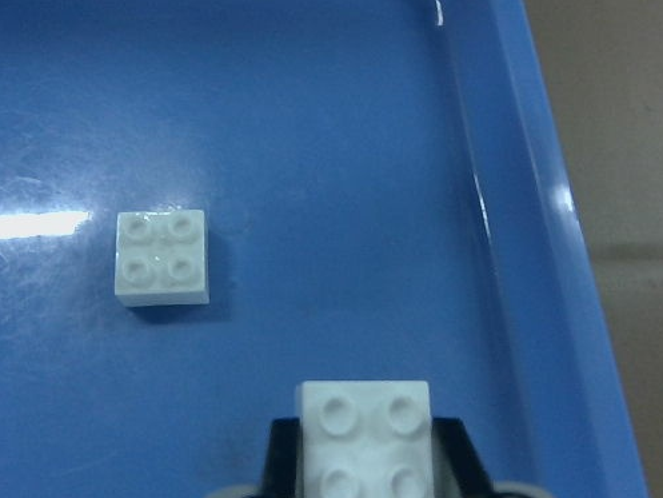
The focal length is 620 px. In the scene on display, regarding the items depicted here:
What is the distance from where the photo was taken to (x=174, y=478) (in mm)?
219

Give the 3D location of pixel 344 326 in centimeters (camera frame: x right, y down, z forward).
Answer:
(0.5, 3.0, 24.4)

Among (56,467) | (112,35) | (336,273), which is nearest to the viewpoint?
(56,467)

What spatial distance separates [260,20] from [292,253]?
0.114 m

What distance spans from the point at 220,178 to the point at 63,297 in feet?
0.253

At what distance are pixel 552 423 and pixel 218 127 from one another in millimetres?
178

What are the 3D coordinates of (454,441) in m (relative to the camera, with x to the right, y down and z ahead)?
(0.028, 0.044, 0.145)

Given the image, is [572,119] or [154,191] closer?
[154,191]

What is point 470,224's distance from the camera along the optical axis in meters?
0.264

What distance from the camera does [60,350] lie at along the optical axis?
0.751ft

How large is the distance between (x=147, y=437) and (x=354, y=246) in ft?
0.350

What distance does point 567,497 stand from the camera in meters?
0.223

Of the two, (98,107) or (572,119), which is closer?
(98,107)

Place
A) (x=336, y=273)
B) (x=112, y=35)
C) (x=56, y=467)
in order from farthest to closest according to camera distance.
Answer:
(x=112, y=35), (x=336, y=273), (x=56, y=467)

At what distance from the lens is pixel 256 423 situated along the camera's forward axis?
8.98 inches

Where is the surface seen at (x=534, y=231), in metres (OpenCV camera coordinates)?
(0.079, -0.007, 0.242)

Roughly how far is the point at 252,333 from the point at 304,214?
5.4 centimetres

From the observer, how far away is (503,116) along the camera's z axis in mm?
260

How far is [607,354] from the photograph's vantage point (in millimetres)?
223

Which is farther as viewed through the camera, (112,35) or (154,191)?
(112,35)

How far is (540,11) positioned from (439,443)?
24.3 centimetres

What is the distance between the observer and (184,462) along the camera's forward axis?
22.1 centimetres

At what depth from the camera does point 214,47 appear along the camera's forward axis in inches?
10.94
